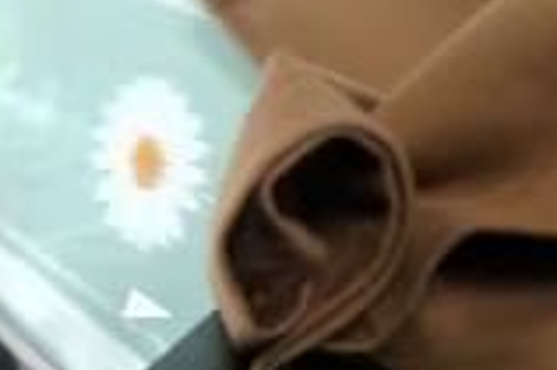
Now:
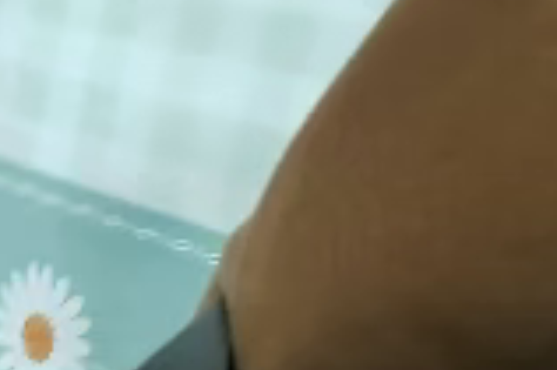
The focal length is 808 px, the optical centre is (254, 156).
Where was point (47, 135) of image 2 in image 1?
out of view
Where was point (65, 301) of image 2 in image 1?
[181, 122]
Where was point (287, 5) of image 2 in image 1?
out of view
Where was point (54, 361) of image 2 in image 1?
[163, 188]
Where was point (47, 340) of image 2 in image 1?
[157, 165]
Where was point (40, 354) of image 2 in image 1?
[148, 180]
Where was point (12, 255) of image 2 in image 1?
[124, 68]
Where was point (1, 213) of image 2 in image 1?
[116, 19]
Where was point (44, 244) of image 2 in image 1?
[160, 55]
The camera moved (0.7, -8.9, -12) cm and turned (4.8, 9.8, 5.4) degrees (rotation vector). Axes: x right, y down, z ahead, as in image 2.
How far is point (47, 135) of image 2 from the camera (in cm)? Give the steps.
Same point in image 1: out of view, so can't triangulate
Estimated depth ≈ 68.2 cm
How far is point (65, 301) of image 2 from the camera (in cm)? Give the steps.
Same point in image 1: (181, 122)
Lens distortion: small
With the camera's turn undone = (181, 122) rotated by (-4.8, -9.8, -5.4) degrees = (38, 204)
Disparity in y = 204 - 301 = -97 px
Pixels from centre = 204 - 156 = 48 px
Depth = (focal length * move down - pixels from centre * move ahead) / disparity = (808 * (-8.9) - 48 * (-12)) / (-97) = (-7191.2 - (-576)) / (-97) = -6615.2 / (-97) = 68.2 cm
